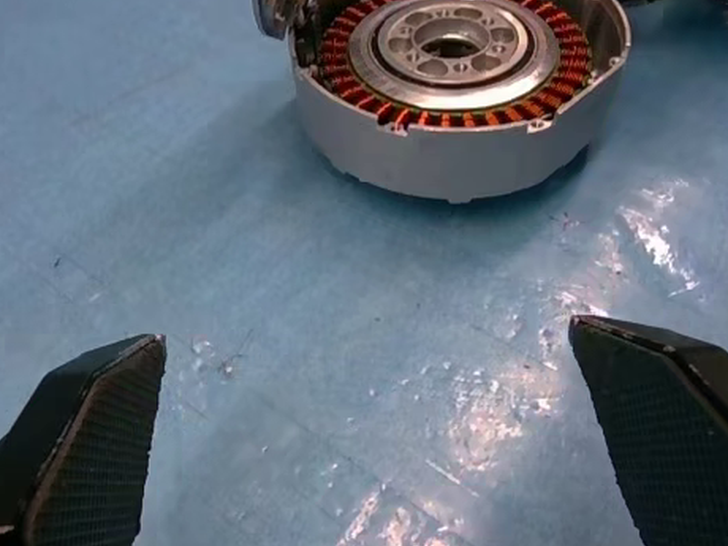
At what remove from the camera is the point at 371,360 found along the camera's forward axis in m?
0.145

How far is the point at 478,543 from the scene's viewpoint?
0.124 meters

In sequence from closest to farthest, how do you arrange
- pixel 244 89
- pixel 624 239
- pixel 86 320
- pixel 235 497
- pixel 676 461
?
1. pixel 676 461
2. pixel 235 497
3. pixel 86 320
4. pixel 624 239
5. pixel 244 89

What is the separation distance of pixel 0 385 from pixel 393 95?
0.118 meters

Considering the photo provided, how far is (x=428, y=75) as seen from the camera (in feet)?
0.531

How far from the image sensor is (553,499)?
13.0cm

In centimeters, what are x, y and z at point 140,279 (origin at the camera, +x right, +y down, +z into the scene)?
(-5.7, 0.2, 15.3)

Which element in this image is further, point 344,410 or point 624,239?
point 624,239

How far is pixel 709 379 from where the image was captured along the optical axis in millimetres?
76

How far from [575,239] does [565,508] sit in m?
0.070

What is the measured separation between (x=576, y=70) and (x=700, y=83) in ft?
0.213

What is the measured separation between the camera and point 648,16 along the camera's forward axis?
0.227 meters

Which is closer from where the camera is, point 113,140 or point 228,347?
point 228,347

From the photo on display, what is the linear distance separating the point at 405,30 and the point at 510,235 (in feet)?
0.212

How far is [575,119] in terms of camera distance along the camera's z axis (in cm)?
15.4

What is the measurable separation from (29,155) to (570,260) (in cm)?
15.6

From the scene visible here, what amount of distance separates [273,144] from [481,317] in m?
0.079

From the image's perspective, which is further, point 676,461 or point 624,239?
point 624,239

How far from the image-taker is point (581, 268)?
16.3cm

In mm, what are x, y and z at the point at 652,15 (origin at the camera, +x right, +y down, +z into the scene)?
(102, -92, 227)

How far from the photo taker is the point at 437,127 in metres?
0.156

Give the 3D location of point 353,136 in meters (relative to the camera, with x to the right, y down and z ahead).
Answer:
(-0.003, -0.034, 0.154)

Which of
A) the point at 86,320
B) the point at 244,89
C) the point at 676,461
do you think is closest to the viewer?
the point at 676,461
